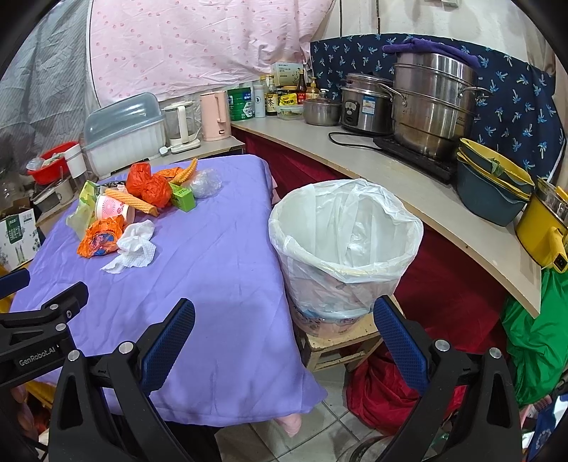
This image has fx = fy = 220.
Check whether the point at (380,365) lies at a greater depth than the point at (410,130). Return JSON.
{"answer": true}
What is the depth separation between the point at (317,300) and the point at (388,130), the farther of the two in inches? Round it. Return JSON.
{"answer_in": 16}
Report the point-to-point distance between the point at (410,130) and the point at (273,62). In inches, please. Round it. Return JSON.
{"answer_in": 40}
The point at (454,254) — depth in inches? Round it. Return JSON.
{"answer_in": 15}
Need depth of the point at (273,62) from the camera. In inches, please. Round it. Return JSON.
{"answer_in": 40}
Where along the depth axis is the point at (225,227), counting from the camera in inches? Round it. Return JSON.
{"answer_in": 15}
